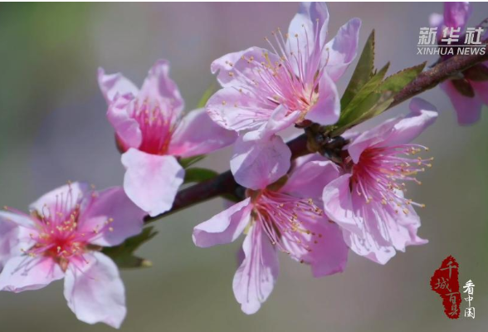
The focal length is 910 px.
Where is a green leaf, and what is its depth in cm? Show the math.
Location: (360, 72)
Edges: (344, 109), (373, 30)
Size in the image = √((373 - 344)² + (109 - 30)²) = 84 px
Physical size ≈ 1.7 cm
Distance = focal length × physical size / size in the image = 910 × 1.7 / 84 = 18.4 cm
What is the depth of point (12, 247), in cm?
19.4
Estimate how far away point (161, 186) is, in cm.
19.0
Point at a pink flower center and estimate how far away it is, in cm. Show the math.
Location: (61, 230)
Edges: (21, 249), (111, 218)
Size in the image = √((111 - 21)² + (249 - 218)²) = 95 px
Physical size ≈ 2.1 cm
Distance = focal length × physical size / size in the image = 910 × 2.1 / 95 = 20.1 cm
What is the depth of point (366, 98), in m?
0.178
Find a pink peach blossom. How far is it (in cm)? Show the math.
Location: (380, 185)
Edges: (360, 253), (413, 99)
Size in the image = √((413 - 360)² + (253 - 99)²) = 163 px
Physical size ≈ 3.4 cm
Distance = focal length × physical size / size in the image = 910 × 3.4 / 163 = 19.0 cm
